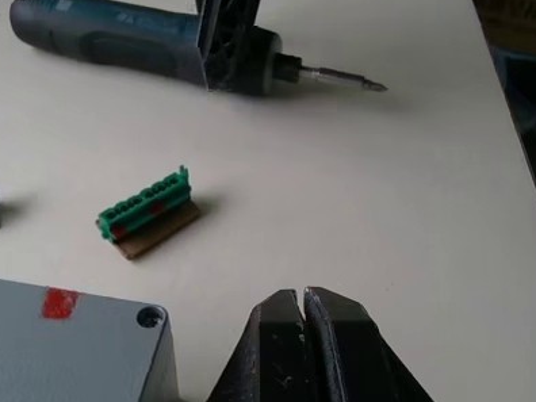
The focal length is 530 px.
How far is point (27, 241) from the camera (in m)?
0.24
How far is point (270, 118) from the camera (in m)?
0.30
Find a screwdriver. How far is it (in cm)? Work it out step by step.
Pixel: (77, 26)
Edge pixels: (10, 15), (383, 85)
Size in pixels = sqrt((383 - 10)**2 + (85 - 15)**2) = 380 px
Real size ~ 23.0 cm
Depth = focal length * real size / size in pixels = 530 * 23.0 / 380 = 32.1 cm
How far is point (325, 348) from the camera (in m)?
0.07
